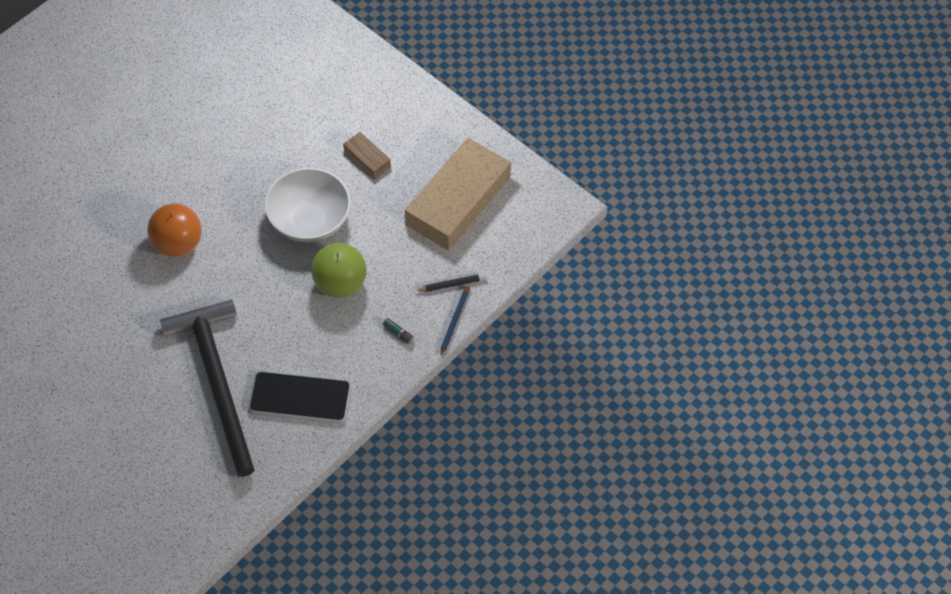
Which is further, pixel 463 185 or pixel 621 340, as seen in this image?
pixel 621 340

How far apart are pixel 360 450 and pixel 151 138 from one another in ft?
2.506

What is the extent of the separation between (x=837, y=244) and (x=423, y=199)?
1.140 m

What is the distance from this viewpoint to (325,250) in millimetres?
2510

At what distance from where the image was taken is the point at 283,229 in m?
2.591

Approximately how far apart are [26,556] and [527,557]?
39.88 inches

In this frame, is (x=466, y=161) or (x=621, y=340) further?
(x=621, y=340)

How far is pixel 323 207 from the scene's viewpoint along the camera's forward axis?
8.618ft

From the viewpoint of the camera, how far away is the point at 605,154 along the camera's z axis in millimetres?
3505

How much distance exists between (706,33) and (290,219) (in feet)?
4.564

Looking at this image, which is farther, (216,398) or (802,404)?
(802,404)

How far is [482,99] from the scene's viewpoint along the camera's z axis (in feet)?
11.717

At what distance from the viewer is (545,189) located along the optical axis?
8.718 ft

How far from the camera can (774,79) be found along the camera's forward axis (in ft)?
11.856

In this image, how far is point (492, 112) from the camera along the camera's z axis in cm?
355.5

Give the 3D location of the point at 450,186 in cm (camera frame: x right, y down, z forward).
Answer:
(-3.8, -16.8, 260.6)

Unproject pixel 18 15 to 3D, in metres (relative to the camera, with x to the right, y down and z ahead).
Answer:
(-0.748, -0.461, 2.800)
